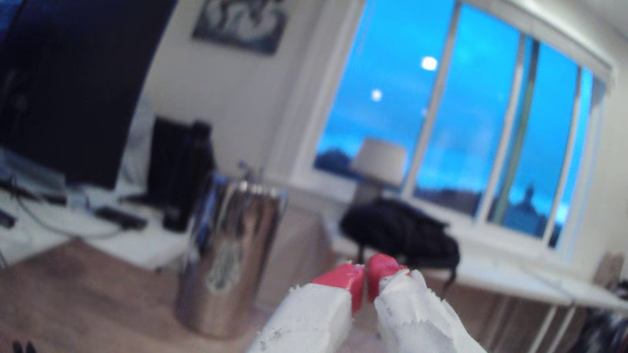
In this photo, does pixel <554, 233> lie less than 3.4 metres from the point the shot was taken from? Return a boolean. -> True
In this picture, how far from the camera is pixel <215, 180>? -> Estimated at 0.41 metres.
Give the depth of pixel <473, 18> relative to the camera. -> 1.48 metres, roughly.
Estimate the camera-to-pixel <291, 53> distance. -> Its depth is about 1.44 metres.
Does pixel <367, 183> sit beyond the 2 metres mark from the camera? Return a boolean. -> False
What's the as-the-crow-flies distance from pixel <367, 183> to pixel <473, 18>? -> Looks like 0.87 metres.
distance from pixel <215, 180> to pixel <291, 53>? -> Looks like 1.14 metres.
